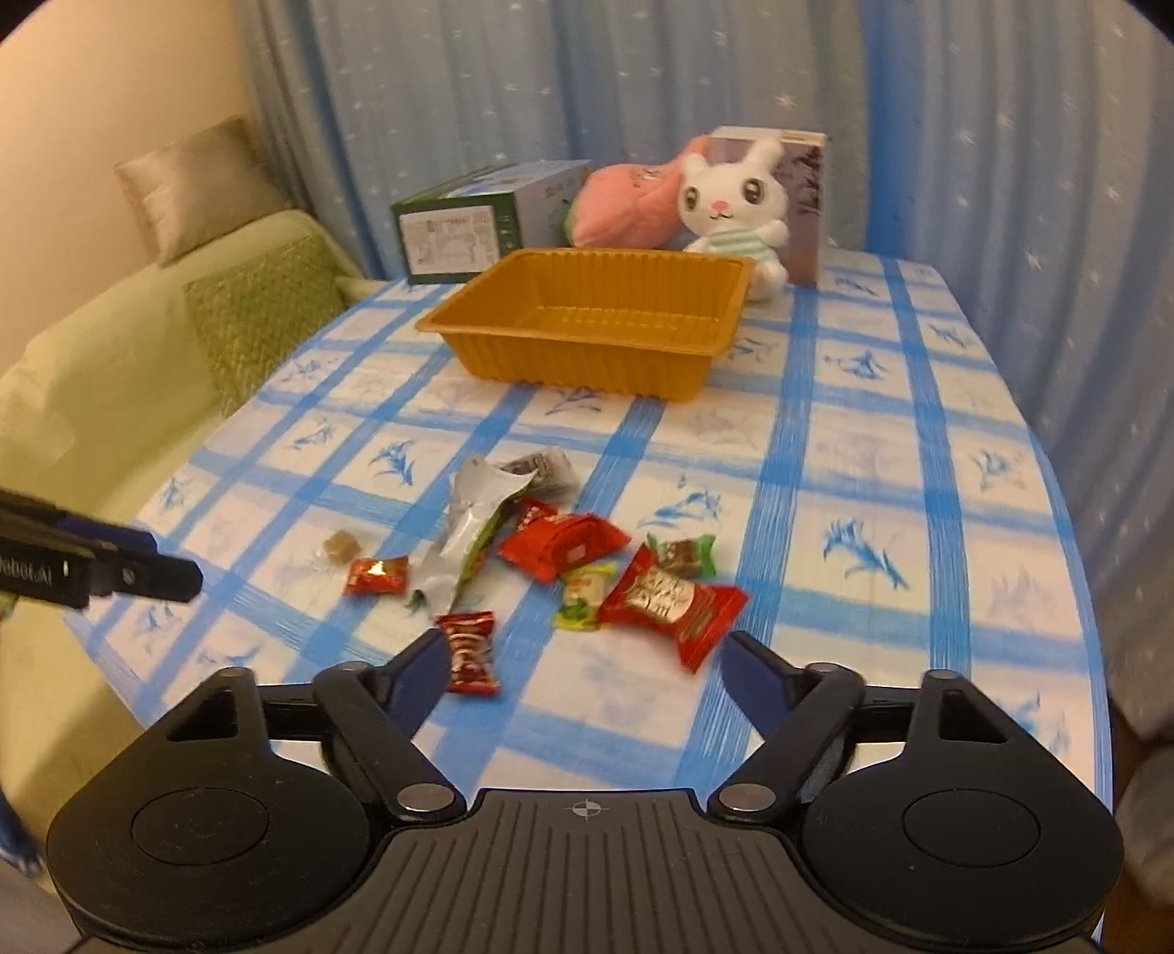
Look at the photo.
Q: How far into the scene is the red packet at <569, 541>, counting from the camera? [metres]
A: Looks like 0.315m.
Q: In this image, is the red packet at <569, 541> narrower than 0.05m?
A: yes
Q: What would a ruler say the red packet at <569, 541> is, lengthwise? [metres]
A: close to 0.059m
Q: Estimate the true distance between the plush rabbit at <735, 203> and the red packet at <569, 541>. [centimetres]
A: Straight line: 41.3cm.
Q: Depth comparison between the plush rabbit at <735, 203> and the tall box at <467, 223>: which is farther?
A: The tall box is more distant.
